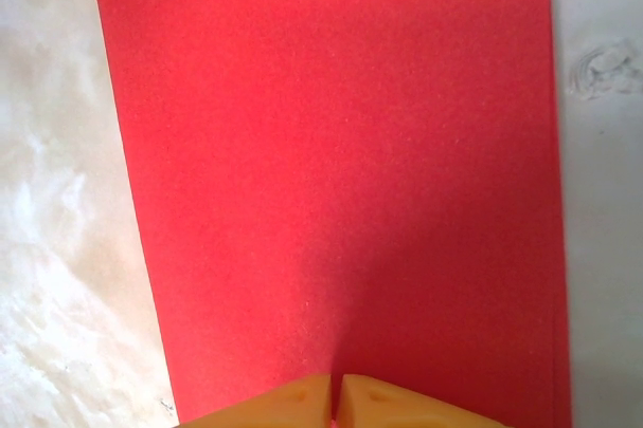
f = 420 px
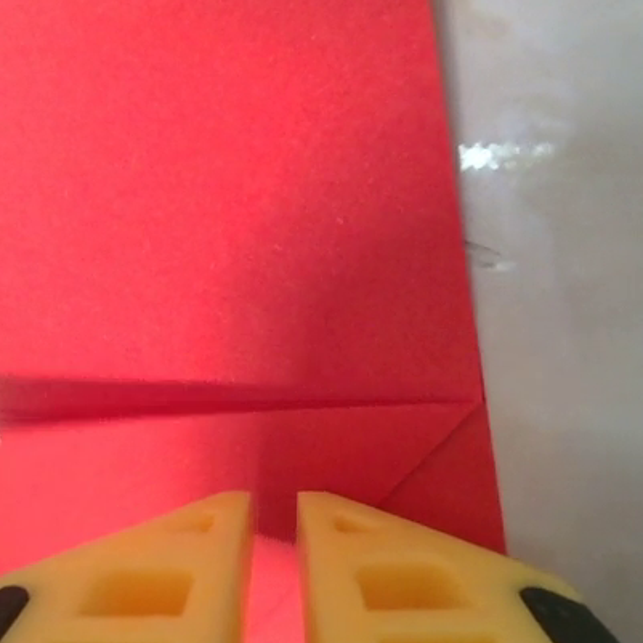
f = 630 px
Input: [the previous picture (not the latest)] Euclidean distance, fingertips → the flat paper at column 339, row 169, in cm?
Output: The gap is 5.0 centimetres.
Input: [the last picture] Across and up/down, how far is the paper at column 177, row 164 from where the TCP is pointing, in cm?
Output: Correction is 1.4 centimetres to the left and 4.8 centimetres up.
